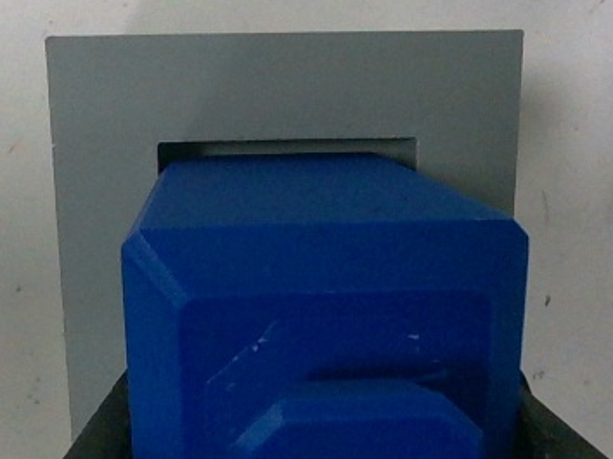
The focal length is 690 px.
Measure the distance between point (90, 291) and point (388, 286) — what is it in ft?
0.263

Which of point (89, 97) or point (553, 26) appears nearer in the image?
point (89, 97)

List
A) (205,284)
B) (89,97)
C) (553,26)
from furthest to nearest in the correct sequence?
1. (553,26)
2. (89,97)
3. (205,284)

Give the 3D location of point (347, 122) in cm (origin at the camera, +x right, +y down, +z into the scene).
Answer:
(0.7, -2.1, 13.4)

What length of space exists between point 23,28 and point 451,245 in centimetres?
16.5

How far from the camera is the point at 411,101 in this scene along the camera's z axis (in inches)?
5.33

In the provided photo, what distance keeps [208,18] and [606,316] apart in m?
0.161

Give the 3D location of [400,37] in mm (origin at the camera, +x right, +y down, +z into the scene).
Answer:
(18, -36, 133)

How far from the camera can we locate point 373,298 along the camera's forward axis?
0.073m

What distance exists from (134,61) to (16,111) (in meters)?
0.091

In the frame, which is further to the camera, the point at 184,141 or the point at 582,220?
the point at 582,220

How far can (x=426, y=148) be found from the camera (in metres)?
0.138

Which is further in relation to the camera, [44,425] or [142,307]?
[44,425]

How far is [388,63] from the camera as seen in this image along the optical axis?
5.25 inches

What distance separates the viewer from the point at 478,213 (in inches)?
3.31

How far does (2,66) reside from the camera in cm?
19.6

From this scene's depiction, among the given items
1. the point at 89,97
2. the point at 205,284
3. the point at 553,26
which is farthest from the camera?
the point at 553,26

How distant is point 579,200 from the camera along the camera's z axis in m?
0.231

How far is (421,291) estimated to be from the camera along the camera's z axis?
0.244ft

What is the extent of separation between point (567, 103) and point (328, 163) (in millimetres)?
128

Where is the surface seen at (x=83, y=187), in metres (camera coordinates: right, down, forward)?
(-0.043, -0.008, 0.130)

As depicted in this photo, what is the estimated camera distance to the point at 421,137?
0.138 m
